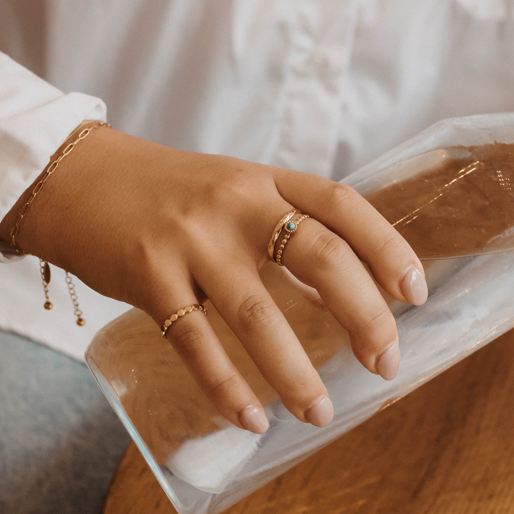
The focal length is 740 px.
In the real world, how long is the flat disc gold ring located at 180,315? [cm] 1.5 centimeters.
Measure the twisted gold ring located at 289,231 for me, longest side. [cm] 1.9 centimeters.
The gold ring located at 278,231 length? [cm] 1.7 centimeters.
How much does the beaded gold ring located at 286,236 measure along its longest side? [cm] 1.8 centimeters.
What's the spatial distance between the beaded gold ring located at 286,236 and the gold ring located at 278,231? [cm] 0.3 centimeters.
